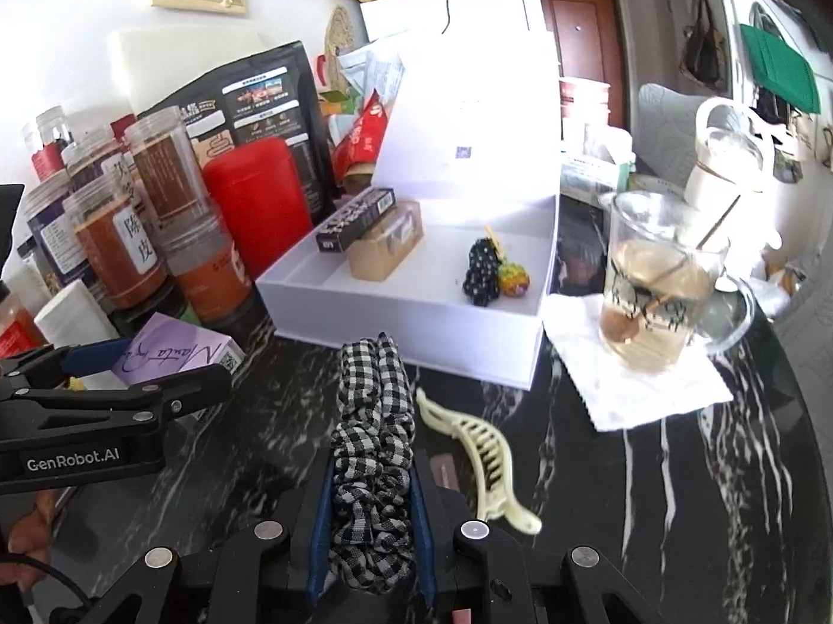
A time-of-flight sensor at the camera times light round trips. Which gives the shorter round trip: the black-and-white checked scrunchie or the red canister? the black-and-white checked scrunchie
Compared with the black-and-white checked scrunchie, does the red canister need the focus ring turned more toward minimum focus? no
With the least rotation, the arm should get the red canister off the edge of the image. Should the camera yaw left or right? right
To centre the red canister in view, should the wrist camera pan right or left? left
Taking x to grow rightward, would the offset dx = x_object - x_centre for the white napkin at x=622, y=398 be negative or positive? positive
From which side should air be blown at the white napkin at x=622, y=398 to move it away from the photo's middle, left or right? left
